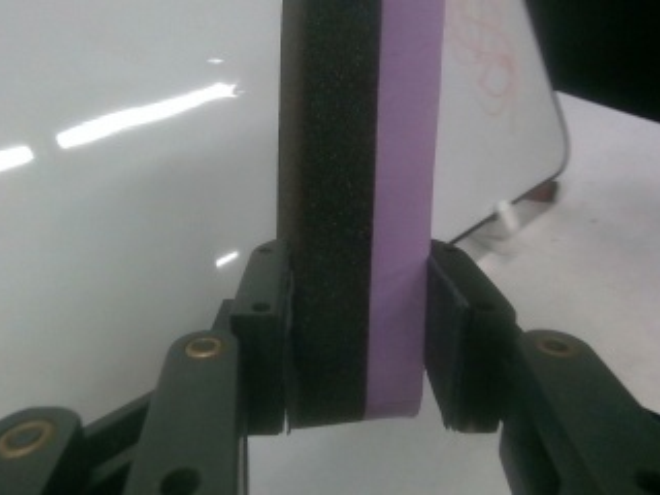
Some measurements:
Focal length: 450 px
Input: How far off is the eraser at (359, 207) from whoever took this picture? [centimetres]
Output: 8.0 centimetres
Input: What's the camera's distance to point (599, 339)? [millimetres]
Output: 250 millimetres
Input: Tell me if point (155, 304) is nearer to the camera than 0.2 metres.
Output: Yes
